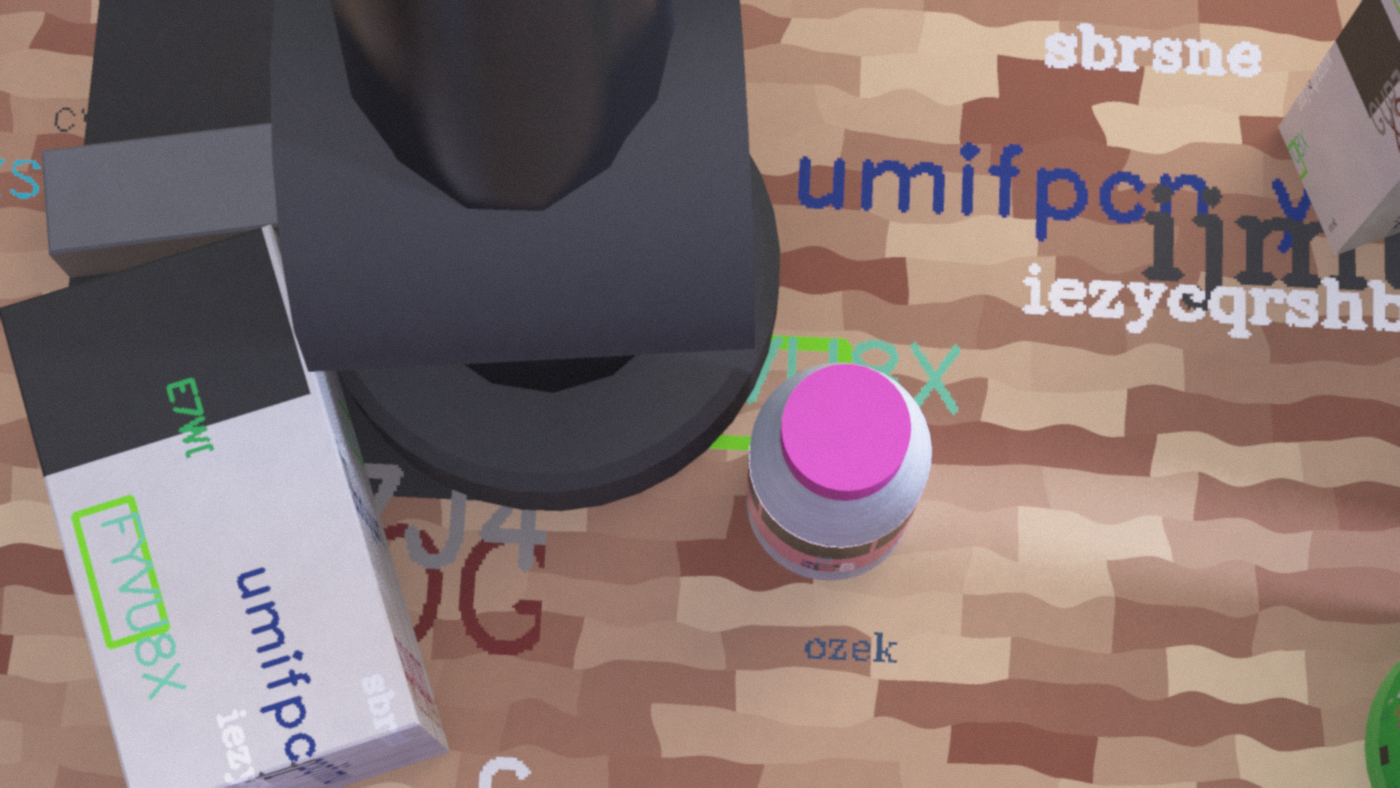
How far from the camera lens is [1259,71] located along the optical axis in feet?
2.354

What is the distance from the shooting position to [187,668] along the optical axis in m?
0.608

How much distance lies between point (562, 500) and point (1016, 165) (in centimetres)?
15.6

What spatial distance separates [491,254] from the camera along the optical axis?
21.73 inches

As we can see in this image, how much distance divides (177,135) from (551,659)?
0.557 feet

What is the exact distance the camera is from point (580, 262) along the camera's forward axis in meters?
0.554

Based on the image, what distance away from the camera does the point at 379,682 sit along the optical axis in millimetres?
607

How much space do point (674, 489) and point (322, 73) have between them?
0.610ft

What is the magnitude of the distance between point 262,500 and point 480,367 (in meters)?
0.068

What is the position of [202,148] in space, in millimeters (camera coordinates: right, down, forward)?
(-131, -65, 688)

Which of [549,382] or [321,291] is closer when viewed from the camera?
[321,291]

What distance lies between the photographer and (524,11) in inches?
19.48

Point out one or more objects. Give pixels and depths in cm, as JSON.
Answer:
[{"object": "bottle", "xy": [836, 470], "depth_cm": 60.1}]

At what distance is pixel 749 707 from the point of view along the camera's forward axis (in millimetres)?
680

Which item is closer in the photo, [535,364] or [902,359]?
[535,364]

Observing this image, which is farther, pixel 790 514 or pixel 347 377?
pixel 347 377

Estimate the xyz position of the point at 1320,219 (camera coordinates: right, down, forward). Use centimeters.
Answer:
(16.8, -4.7, 70.6)

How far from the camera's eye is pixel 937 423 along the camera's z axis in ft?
2.284
